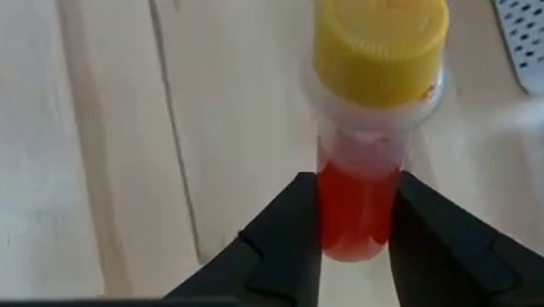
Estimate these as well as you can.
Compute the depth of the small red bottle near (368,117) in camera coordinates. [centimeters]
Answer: approximately 6.2 centimeters
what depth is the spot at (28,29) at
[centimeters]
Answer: approximately 24.4 centimeters
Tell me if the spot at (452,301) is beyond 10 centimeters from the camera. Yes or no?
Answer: no
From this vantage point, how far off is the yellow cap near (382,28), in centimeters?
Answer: approximately 5.6 centimeters
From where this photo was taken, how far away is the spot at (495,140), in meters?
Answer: approximately 0.311 meters
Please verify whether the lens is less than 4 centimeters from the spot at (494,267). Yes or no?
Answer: no
